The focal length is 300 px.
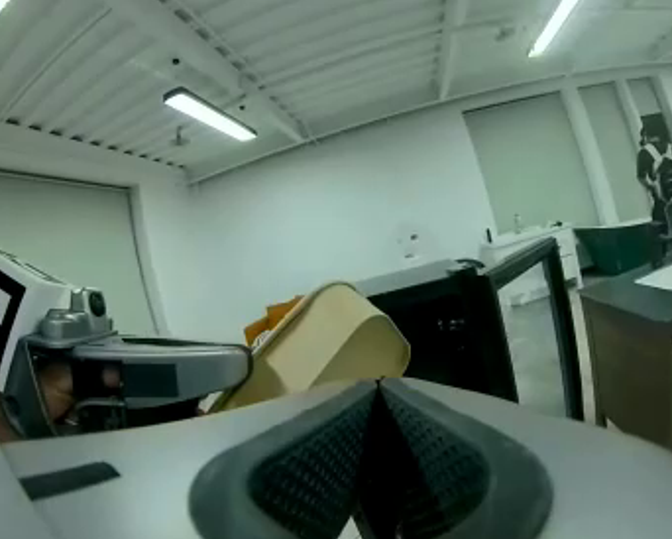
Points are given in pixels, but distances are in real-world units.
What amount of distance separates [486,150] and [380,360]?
3976 mm

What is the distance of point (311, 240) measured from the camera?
152.84 inches

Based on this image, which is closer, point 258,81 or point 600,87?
point 258,81

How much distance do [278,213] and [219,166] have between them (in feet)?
3.806

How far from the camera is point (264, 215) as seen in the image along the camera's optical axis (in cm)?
402.7

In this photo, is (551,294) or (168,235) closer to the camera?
(551,294)

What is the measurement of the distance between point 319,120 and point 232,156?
1340 millimetres

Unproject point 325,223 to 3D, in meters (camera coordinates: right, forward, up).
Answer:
(-0.147, 3.819, 0.591)

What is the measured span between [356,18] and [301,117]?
1685 mm

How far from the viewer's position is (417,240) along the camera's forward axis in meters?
3.521

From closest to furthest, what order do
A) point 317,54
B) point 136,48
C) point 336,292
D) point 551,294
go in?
point 336,292 → point 551,294 → point 136,48 → point 317,54

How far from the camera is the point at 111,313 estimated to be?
3011 mm

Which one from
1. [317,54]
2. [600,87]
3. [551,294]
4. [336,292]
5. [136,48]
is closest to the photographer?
[336,292]

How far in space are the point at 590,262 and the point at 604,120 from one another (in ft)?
6.918

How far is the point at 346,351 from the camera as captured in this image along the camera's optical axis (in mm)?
189

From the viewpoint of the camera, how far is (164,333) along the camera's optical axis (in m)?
3.531

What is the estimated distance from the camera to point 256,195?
4.039 metres

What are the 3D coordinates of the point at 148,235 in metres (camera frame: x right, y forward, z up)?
(-2.344, 3.475, 0.375)

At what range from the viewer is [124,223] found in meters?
3.380

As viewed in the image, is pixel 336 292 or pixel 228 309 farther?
pixel 228 309

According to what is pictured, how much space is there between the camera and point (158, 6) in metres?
1.291

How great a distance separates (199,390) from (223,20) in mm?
2404

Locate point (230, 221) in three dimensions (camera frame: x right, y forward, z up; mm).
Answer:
(-1504, 4160, 658)
